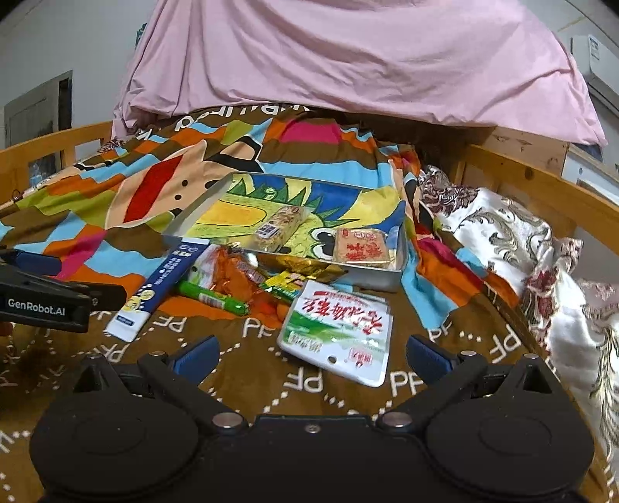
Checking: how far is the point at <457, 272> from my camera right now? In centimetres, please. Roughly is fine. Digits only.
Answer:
31
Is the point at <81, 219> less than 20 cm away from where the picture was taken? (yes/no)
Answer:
no
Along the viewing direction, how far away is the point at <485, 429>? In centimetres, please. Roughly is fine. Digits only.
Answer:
5
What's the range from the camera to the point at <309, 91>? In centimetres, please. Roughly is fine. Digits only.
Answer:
68
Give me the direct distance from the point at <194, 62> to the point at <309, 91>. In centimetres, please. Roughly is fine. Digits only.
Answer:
49
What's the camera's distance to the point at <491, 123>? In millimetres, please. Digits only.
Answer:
552
